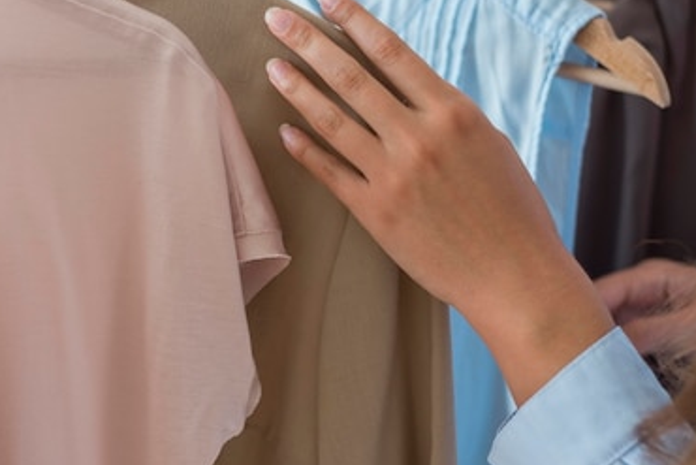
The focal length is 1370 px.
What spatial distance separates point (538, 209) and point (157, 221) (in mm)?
194

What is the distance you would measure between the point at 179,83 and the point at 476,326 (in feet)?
0.62

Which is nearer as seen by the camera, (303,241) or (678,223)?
(303,241)

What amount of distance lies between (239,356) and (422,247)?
0.33 ft

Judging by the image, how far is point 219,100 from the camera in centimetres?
61

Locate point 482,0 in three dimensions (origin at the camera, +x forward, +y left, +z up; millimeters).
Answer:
(862, -85, 146)

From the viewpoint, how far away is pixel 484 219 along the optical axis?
66 cm

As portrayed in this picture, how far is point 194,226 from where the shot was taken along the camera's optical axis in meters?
0.61

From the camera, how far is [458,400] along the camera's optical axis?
2.86 feet

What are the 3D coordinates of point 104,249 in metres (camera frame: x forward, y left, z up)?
(0.60, 0.11, -0.01)

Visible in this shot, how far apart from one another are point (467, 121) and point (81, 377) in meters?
0.22

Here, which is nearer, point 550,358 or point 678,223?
point 550,358

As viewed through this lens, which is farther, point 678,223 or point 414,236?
point 678,223

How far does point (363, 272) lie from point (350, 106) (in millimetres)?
80

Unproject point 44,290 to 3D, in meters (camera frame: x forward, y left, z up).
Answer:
(0.59, 0.13, -0.03)

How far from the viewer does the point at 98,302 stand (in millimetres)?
606

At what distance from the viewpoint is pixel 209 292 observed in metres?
0.61

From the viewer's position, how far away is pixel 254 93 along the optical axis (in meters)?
0.67

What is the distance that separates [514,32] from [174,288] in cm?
34

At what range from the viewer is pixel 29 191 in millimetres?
585

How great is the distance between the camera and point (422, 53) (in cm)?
88
